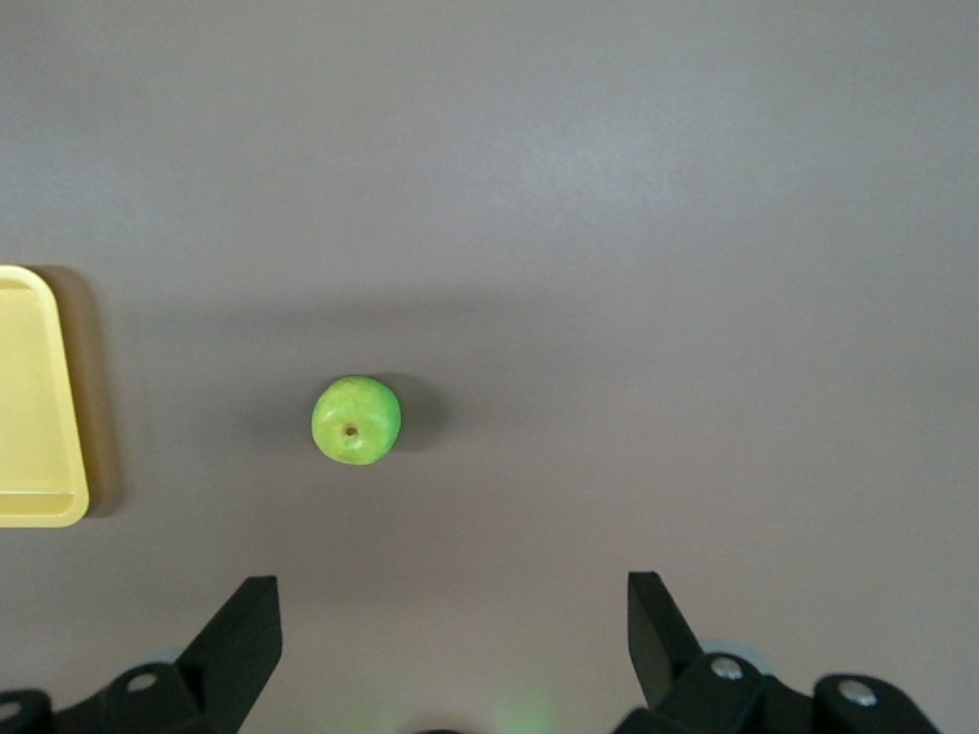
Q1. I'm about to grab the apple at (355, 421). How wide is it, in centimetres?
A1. Roughly 8.0 cm.

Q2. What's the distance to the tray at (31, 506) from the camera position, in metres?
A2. Roughly 0.603 m.

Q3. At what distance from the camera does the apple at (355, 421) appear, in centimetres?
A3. Roughly 52.7 cm.

